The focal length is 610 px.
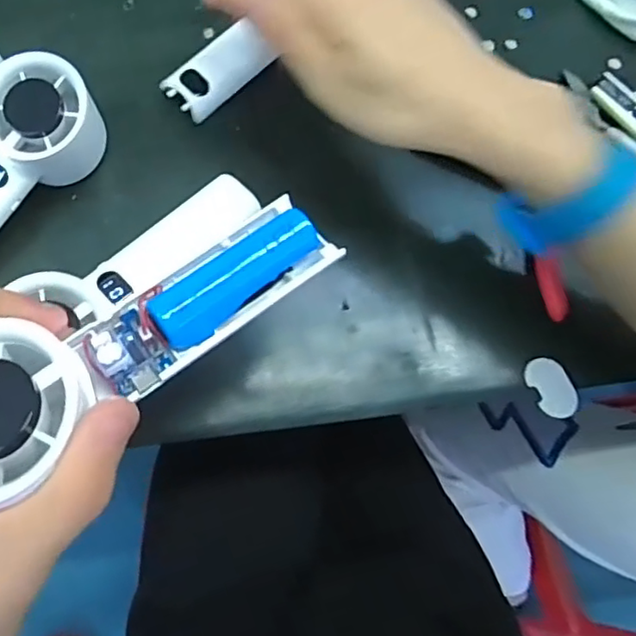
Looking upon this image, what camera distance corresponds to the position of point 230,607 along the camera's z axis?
0.466 m

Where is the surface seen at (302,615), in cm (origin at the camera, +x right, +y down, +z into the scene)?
(-2.0, 20.9, 47.2)

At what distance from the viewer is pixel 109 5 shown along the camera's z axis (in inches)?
14.12

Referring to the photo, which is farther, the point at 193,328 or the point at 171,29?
the point at 171,29

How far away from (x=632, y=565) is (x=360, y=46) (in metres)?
0.536

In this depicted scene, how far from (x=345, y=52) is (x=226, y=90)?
0.108m

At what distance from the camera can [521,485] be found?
653 mm

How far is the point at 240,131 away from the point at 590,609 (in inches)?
32.06

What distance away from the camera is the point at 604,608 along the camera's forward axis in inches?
35.18

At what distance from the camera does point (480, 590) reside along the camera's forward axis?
0.528 meters

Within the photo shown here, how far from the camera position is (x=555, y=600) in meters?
0.949

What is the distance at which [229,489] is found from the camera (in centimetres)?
49.1

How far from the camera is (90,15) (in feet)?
1.160

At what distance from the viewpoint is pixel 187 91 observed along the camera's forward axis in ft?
1.100

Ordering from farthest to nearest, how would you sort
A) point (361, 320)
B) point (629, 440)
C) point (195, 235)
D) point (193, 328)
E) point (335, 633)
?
point (629, 440) > point (335, 633) > point (361, 320) > point (195, 235) > point (193, 328)

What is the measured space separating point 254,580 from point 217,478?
0.245 feet

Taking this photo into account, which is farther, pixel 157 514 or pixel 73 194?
pixel 157 514

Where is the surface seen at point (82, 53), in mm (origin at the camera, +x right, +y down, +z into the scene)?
(-149, -168, 344)

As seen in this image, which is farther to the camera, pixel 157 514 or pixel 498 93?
pixel 157 514

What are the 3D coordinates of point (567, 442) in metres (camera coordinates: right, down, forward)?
(0.210, 0.105, 0.635)

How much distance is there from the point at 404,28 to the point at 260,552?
38.3 cm

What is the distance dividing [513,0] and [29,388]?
15.35 inches

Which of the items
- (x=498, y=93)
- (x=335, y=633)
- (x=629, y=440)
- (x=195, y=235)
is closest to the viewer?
(x=498, y=93)
